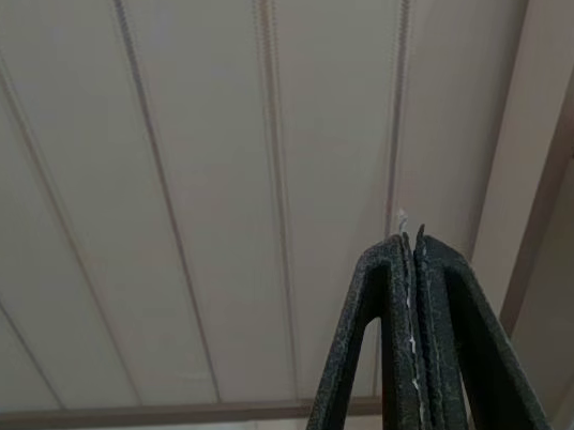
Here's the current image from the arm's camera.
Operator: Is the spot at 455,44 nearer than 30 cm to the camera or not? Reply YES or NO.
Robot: NO
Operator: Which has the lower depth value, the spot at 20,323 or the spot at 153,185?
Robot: the spot at 153,185
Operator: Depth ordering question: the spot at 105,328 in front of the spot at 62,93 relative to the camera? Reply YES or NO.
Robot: NO
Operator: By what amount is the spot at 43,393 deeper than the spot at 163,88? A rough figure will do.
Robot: approx. 42 cm
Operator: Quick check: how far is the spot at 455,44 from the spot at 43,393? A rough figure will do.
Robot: approx. 85 cm
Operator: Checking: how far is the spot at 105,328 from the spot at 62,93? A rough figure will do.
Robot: approx. 40 cm
